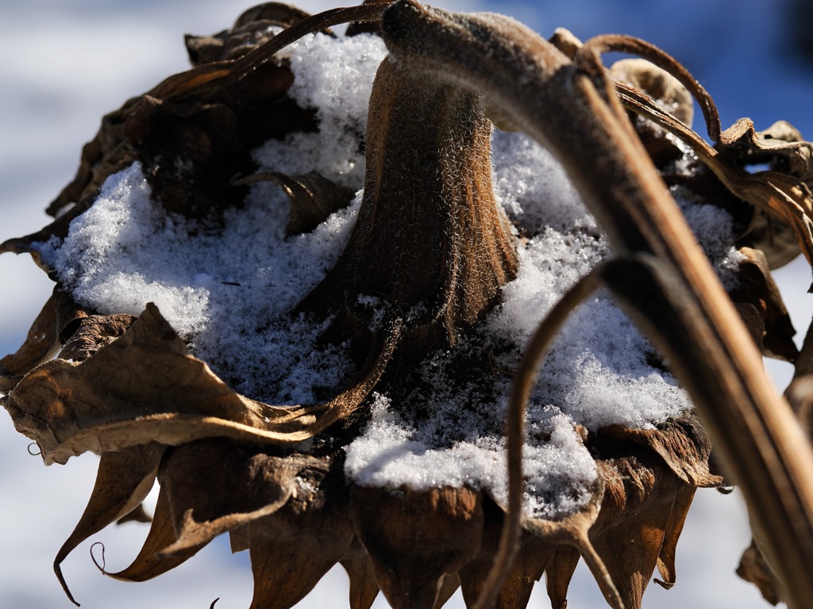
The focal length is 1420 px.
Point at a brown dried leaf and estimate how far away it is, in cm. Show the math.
Location: (165, 399)
Edges: (5, 405), (373, 385)
Size in the image = sqrt((373 - 5)^2 + (405 - 385)^2) = 369 px
Real size ≈ 7.5 cm
Depth = focal length * real size / size in the image = 1420 * 7.5 / 369 = 28.9 cm
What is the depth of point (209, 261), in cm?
35.5
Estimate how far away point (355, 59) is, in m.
0.382
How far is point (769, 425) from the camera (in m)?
0.218
